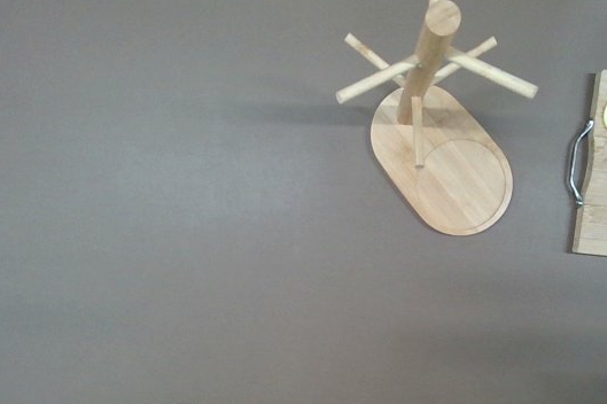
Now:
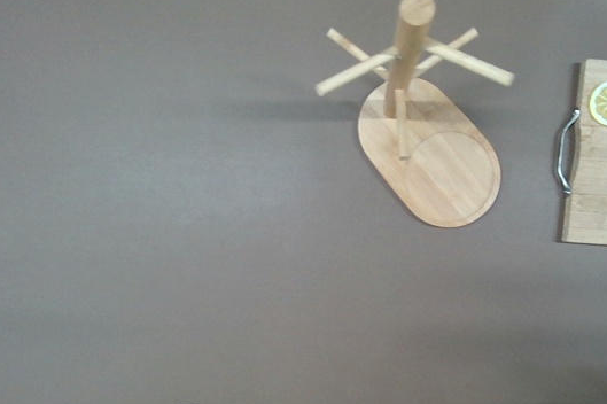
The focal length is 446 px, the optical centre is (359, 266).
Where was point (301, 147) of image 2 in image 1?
[312, 151]
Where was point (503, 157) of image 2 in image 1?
[515, 166]
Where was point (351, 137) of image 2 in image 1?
[363, 142]
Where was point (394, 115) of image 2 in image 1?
[408, 122]
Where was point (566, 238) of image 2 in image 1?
[577, 248]
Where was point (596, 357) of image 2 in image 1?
[603, 369]
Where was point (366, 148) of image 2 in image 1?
[378, 154]
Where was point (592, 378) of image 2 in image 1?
[599, 390]
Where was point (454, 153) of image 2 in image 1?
[467, 161]
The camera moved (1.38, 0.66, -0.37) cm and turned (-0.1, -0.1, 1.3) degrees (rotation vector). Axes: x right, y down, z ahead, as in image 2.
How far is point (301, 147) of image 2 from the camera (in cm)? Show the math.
Match in image 1: (312, 151)
Lens distortion: small
With the camera's turn undone = (312, 151) rotated by (0.1, 0.1, -1.3) degrees = (310, 151)
Shift in x = 310 - 301 = 9 px, too small to triangulate
Estimated depth ≈ 60.2 cm
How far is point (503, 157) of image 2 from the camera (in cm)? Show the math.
Match in image 1: (515, 166)
Lens distortion: small
With the camera's turn undone = (515, 166) rotated by (0.1, 0.1, -1.3) degrees = (514, 162)
Shift in x = 514 - 503 = 11 px
Pixels from centre = 514 - 359 = 155 px
Depth = (focal length · move right - pixels from centre · move ahead) / shift = (446 · 1.38 - 155 · (-0.37)) / 11 = (615.48 - (-57.35)) / 11 = 672.83 / 11 = 61.2 cm
